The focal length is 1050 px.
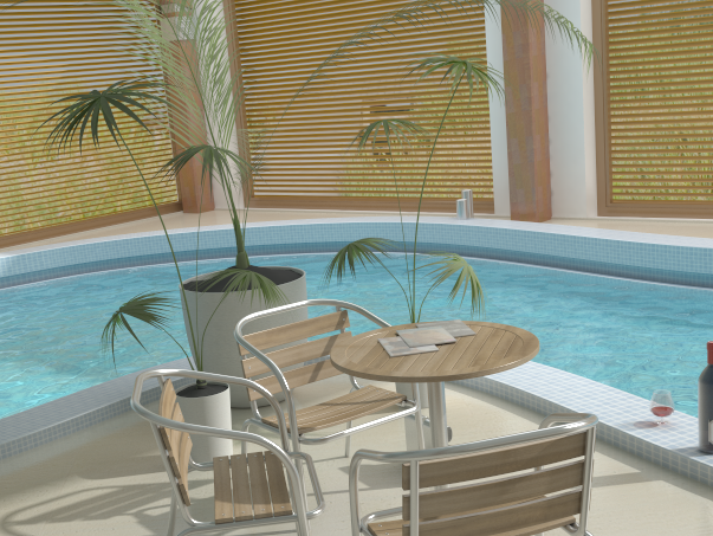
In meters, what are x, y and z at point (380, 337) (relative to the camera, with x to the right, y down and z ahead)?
(0.08, 0.25, 3.72)

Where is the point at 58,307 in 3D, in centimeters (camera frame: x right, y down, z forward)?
(-278, 36, 966)

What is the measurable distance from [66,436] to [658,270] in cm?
531

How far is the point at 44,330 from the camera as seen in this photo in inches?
344

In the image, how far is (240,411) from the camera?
17.5 ft

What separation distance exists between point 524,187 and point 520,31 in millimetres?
1490

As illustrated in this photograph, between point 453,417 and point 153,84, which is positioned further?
point 453,417

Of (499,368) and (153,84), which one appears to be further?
(153,84)

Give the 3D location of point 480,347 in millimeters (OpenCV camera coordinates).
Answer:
(410, 264, 3487)

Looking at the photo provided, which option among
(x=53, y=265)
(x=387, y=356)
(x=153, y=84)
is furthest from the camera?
(x=53, y=265)

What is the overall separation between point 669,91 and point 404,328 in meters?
7.19

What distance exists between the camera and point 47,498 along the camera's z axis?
14.3 ft

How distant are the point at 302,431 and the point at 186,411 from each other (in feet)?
2.86

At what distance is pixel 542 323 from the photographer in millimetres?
7627

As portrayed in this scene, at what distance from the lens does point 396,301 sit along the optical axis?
8.75 meters

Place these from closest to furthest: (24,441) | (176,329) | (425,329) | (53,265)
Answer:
(425,329) → (24,441) → (176,329) → (53,265)

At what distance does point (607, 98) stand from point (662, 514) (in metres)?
7.15

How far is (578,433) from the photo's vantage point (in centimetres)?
276

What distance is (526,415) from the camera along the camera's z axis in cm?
493

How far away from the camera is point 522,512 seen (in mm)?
2774

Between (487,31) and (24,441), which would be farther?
(487,31)

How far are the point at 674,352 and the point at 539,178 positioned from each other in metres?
4.05

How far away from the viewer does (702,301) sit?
25.9 ft
